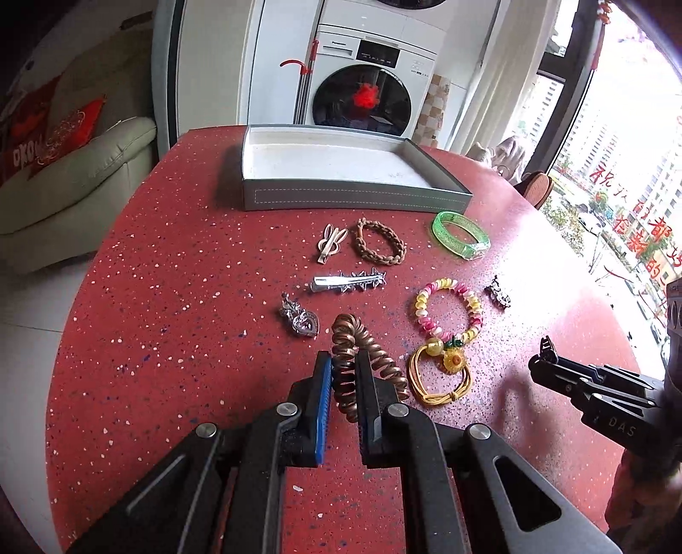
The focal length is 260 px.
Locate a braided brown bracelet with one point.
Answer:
[380,247]

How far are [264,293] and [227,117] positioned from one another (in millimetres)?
945

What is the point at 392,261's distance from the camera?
227mm

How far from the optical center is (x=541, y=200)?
2.487 ft

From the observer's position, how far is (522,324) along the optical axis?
0.220 meters

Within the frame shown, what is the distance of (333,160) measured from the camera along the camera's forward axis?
354mm

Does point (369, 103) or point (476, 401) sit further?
point (369, 103)

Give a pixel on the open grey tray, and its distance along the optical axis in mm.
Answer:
(354, 198), 266 mm

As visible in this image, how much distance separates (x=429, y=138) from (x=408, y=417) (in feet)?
5.084

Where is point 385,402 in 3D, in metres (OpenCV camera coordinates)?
(0.014, 0.038, 0.083)

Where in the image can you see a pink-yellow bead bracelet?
[450,311]

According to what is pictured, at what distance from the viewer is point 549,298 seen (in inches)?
10.24

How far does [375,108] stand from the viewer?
41.28 inches

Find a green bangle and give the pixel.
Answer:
(460, 237)

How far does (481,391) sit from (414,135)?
1454 mm

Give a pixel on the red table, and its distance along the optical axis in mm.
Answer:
(171,298), 166 mm

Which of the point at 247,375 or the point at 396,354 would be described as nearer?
the point at 247,375

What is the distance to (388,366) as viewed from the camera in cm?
13.3

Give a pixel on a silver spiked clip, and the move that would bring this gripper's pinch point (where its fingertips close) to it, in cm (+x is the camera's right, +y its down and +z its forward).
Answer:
[348,281], offset (0.3, -4.2, 6.8)

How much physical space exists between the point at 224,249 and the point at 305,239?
7.3 centimetres

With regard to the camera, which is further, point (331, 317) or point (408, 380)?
point (331, 317)

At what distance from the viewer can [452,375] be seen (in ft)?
0.561

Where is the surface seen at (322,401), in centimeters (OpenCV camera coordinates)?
(-0.7, 3.7, 8.2)
